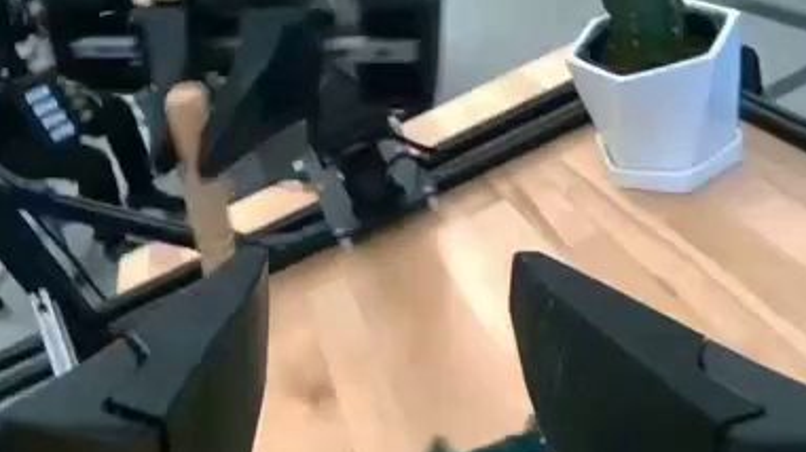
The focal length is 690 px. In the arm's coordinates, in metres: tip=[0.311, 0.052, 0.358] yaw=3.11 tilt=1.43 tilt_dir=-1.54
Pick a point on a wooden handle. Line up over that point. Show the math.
Wooden handle: pixel (189, 98)
Going straight down, the gripper lands: below the image
Error right in the image ≈ -0.077 m
Error up in the image ≈ 0.162 m
Image right, in the arm's axes = (cos(yaw), sin(yaw)) = (cos(3.11), sin(3.11)) = (-1.000, 0.032)
Image up, in the arm's axes = (-sin(yaw), cos(yaw)) = (-0.032, -1.000)
Move = error right * image right + error up * image up = -0.077 * (-1.000, 0.032) + 0.162 * (-0.032, -1.000) = (0.072, -0.164) m
New position = tip + move = (0.311, 0.052) + (0.072, -0.164) = (0.383, -0.112) m
Distance to move = sqrt(0.072^2 + (-0.164)^2) = 0.179 m
Lined up already (within 0.02 m)? 0.179 >= 0.02, so no
